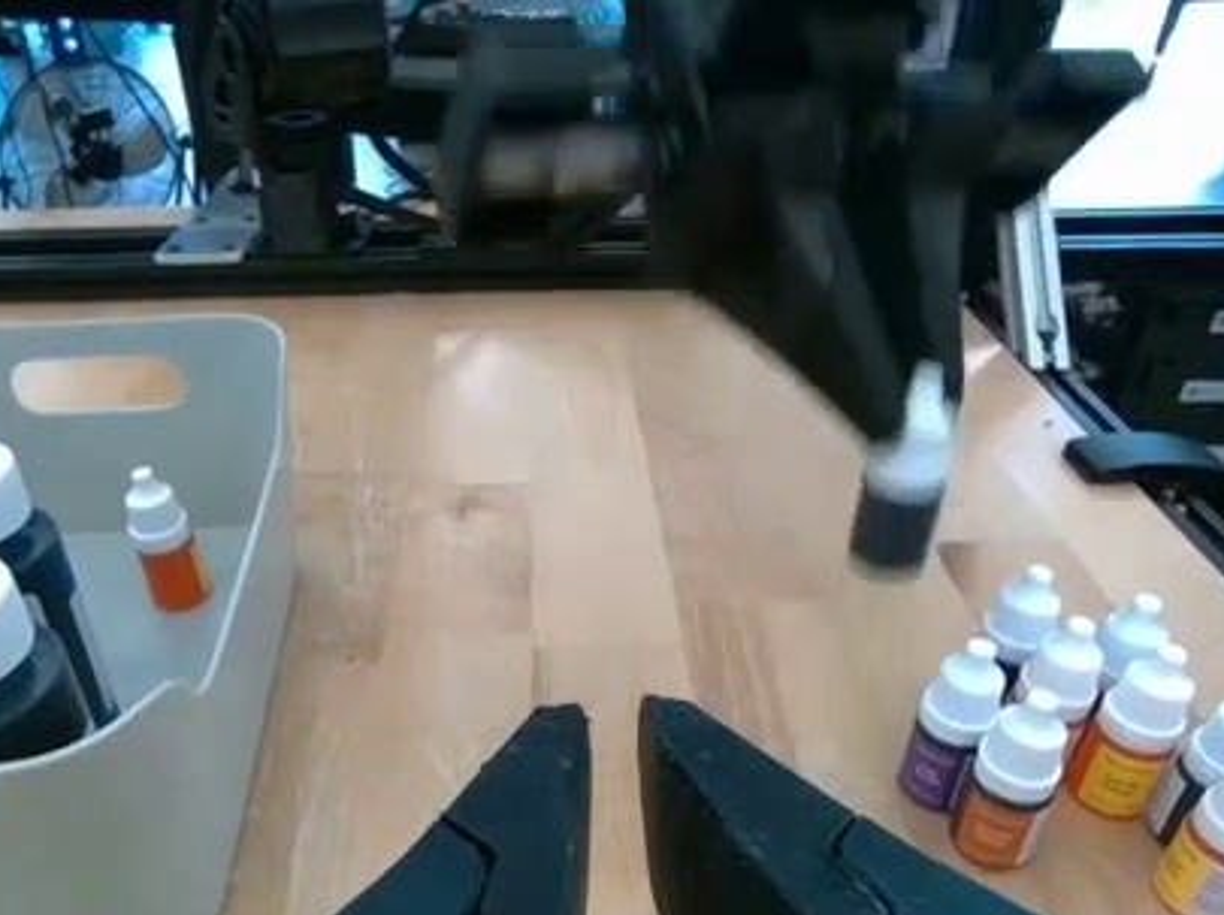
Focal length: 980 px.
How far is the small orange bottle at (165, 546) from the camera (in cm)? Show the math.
True size ≈ 4.7 cm
Edges: (137, 468), (188, 607)
Apparent size = √((188 - 137)² + (607 - 468)²) = 148 px
Distance = focal length · true size / apparent size = 980 · 4.7 / 148 = 31.1 cm
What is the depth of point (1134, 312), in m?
0.537
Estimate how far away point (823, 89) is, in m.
0.230
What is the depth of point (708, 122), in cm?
21.5
